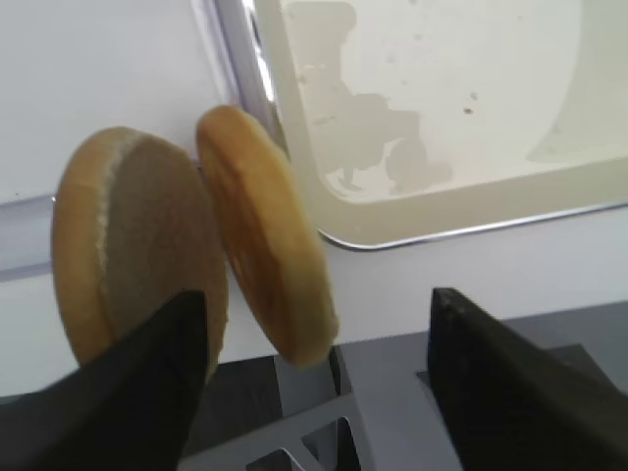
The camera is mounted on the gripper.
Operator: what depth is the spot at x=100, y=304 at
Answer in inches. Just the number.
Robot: 4.7
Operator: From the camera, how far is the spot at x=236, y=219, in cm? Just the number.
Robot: 15.2
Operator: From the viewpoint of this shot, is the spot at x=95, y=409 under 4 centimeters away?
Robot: No.
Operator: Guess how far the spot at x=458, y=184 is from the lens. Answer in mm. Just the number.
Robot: 208
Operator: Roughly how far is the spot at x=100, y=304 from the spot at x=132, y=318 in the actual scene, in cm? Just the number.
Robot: 1.3
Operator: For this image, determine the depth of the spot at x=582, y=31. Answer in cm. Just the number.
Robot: 18.7
